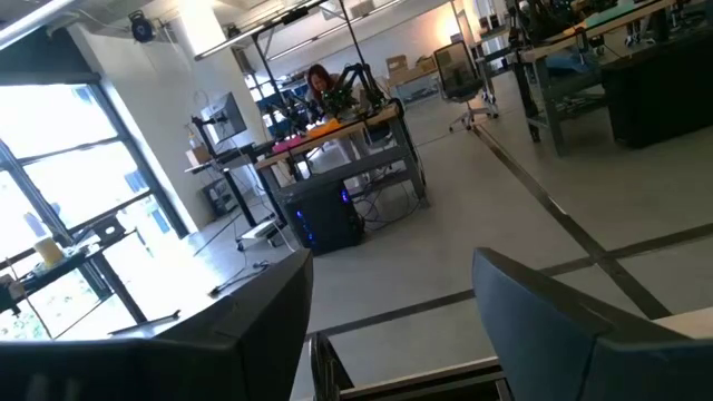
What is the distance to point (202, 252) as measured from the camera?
3.842 metres

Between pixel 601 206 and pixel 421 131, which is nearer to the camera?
pixel 601 206

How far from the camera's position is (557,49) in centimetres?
233.4

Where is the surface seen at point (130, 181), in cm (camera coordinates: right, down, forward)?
(-276.4, -25.3, 428.2)

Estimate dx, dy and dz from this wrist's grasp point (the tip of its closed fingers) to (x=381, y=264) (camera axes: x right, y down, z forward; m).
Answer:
(0.115, 0.379, 2.190)

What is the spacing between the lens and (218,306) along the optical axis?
0.068m

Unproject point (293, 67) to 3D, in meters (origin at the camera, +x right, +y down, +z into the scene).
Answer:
(-0.922, -1.817, 4.853)

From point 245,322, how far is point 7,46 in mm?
4492

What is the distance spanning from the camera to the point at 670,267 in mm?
1354

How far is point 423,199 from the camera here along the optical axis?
116.85 inches

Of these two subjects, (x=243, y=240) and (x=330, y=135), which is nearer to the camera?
(x=330, y=135)

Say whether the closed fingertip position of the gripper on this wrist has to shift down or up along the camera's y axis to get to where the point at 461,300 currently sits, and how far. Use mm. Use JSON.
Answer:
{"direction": "down", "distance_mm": 442}

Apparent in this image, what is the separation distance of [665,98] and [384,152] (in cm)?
184.8

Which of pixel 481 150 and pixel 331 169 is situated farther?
pixel 481 150

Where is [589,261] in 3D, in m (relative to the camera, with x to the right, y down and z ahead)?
(0.991, 0.257, 1.557)

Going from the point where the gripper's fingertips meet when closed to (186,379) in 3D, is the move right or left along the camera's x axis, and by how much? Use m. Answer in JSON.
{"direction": "left", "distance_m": 0.031}

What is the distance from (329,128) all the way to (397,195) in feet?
3.089

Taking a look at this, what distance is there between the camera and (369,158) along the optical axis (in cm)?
283.4

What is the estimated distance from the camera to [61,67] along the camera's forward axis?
12.437 feet

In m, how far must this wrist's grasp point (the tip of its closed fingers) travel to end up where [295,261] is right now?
0.032

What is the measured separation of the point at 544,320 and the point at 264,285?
58mm

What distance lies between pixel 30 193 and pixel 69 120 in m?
1.004

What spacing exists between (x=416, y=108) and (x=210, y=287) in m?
3.709

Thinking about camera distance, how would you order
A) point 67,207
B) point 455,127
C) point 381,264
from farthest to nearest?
1. point 455,127
2. point 67,207
3. point 381,264

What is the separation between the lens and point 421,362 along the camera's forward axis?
4.697 feet

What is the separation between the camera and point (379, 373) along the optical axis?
1.465m

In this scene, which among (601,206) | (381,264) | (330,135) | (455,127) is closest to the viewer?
(601,206)
